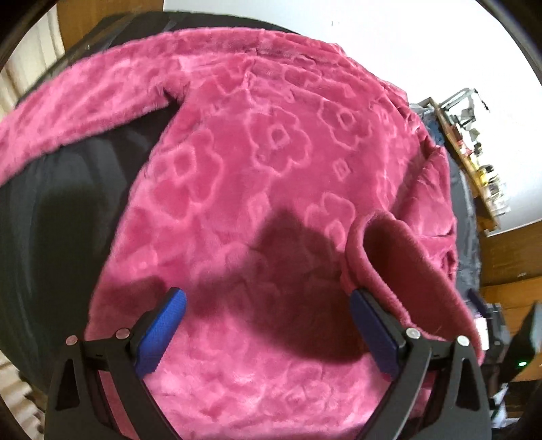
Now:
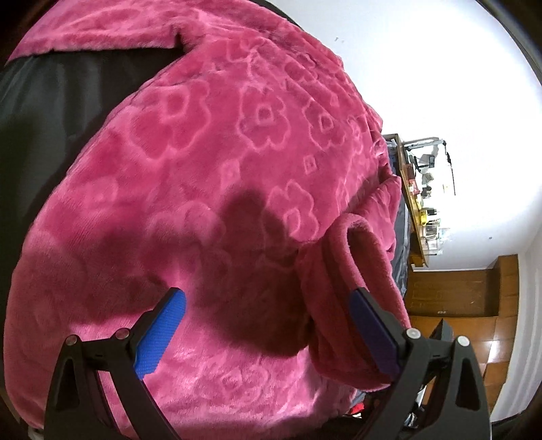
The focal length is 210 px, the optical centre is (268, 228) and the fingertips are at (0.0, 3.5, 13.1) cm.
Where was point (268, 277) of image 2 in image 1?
[320, 297]
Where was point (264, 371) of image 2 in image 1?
[325, 385]
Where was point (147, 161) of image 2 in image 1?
[176, 222]
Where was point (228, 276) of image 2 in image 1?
[277, 305]
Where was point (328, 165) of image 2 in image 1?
[361, 163]
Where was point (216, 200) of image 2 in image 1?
[252, 237]
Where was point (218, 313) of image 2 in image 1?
[273, 340]
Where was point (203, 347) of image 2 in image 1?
[262, 371]
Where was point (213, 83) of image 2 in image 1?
[214, 127]
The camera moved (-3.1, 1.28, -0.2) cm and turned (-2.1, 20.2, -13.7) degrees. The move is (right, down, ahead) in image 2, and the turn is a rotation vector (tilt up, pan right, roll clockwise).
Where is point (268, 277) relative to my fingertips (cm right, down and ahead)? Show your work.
Match in image 1: (320, 297)
Lens distortion: small
Without the rotation = (320, 297) rotated by (2.1, -20.2, 13.7) degrees = (229, 289)
Shift in x = 229 − 268 = -39 px
Pixels from centre = 229 − 268 = -39 px
Depth = (focal length × move right − pixels from centre × move ahead) ÷ shift = (210 × (-3.1) − (-39) × (-0.2)) ÷ (-39) = (-651 − 7.8) ÷ (-39) = -658.8 ÷ (-39) = 16.9 cm
Right of the camera = (x − centre x) × depth ÷ focal length = (268 − 268) × 16.9 ÷ 210 = 0.0 cm
Down from the camera = (y − centre y) × depth ÷ focal length = (277 − 228) × 16.9 ÷ 210 = 3.9 cm
From the fingertips = (right, down, depth) − fingertips = (0.0, 3.9, 16.9) − (0.0, 3.5, 13.1) = (0.0, 0.4, 3.8) cm
Is that point where the fingertips would close? no
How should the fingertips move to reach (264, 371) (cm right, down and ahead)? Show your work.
Match in image 1: (325, 385)
Lens distortion: too large to triangulate
Depth by eye ≈ 15.7 cm
Right of the camera ≈ -0.4 cm
Down from the camera ≈ 12.9 cm
From the fingertips = (right, down, depth) − fingertips = (-0.4, 12.9, 15.7) − (0.0, 3.5, 13.1) = (-0.4, 9.4, 2.6) cm
Is that point where the fingertips would close? no
